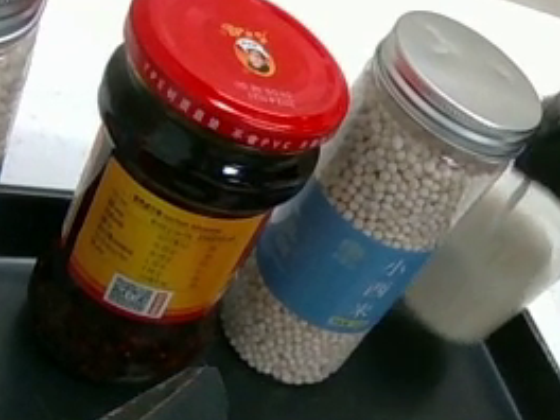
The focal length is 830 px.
Question: Determine the additional camera distance of point (287, 304) over point (465, 134).
(a) 2.5 centimetres (b) 6.3 centimetres (c) 3.9 centimetres (d) 1.5 centimetres
Answer: (b) 6.3 centimetres

Question: Is it the case that point (28, 336) lies farther from the camera than point (459, 408)?
(a) No (b) Yes
Answer: (a) No

Question: Checking: how far is the black-capped jar at (493, 268) from my camera right now?
(a) 12.5 centimetres (b) 33.9 centimetres (c) 20.6 centimetres (d) 55.8 centimetres
Answer: (b) 33.9 centimetres

